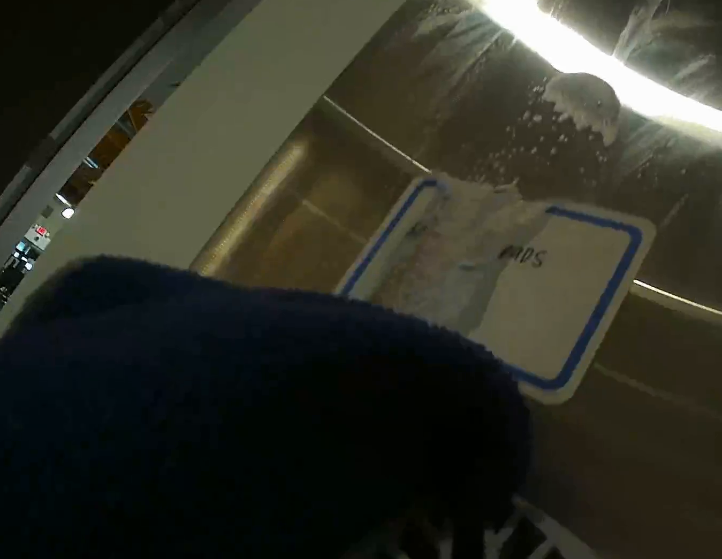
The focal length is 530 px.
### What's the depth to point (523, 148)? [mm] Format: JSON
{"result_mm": 171}

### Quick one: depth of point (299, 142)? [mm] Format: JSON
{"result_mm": 237}

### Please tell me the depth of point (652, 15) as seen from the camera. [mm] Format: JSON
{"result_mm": 182}

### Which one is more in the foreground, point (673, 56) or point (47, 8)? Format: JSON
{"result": "point (673, 56)"}

